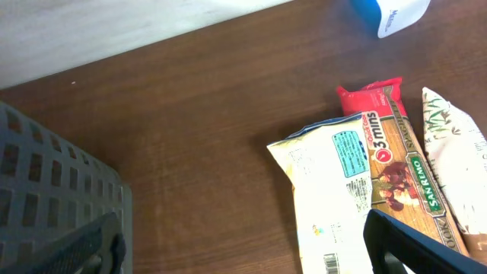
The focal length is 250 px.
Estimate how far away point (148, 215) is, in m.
0.374
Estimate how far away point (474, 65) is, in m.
0.380
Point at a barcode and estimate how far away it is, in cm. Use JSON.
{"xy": [330, 257], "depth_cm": 30.4}
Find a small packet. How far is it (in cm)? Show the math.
Pixel: (320, 155)
Endpoints: (294, 205), (371, 192)
Apparent size = √((371 − 294)² + (205 − 192)²) = 78 px
True size ≈ 9.5 cm
Distance = focal length × true size / apparent size = 250 × 9.5 / 78 = 30.4 cm
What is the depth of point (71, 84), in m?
0.494
